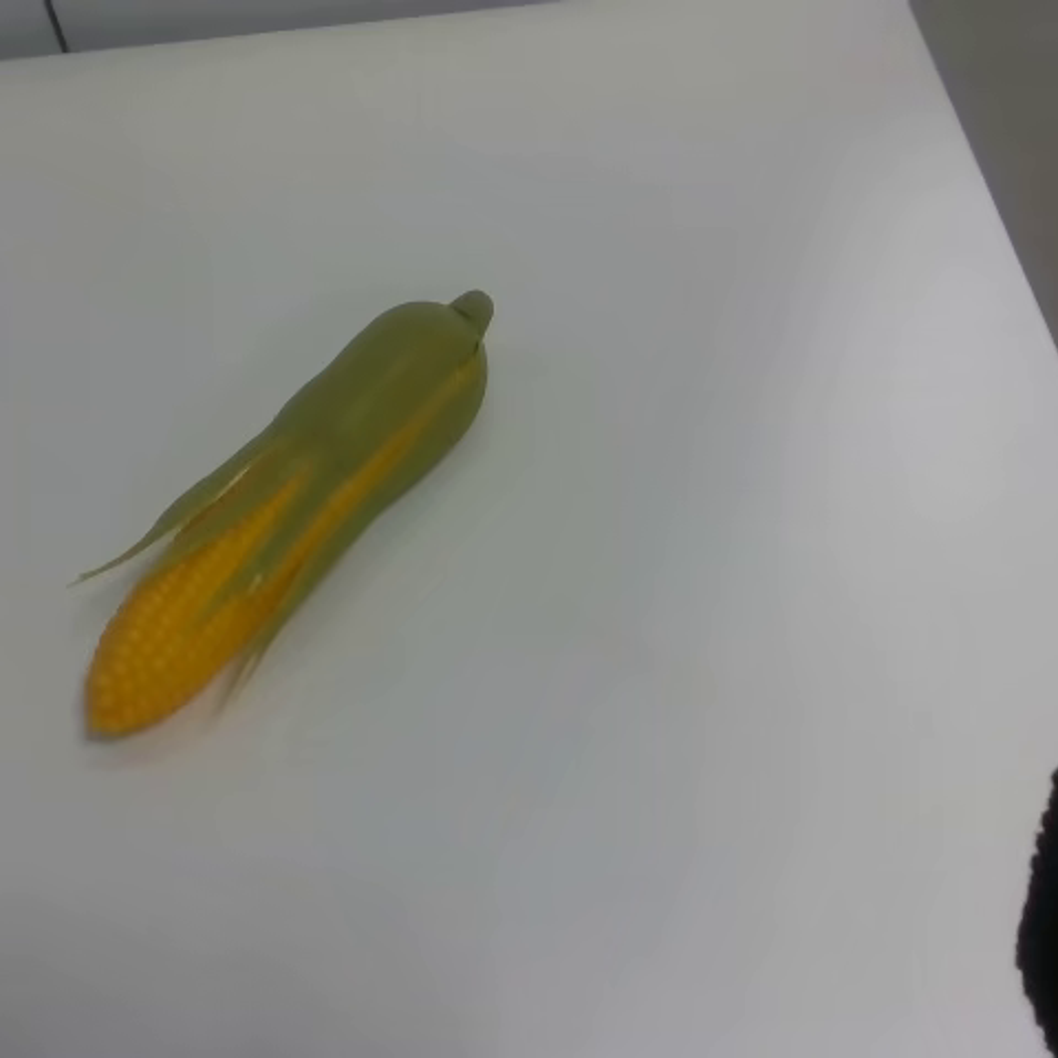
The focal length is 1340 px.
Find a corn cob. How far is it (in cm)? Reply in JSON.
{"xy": [276, 516], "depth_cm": 41.0}
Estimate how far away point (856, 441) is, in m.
0.462
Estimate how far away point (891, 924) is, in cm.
35.9
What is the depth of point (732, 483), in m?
0.454
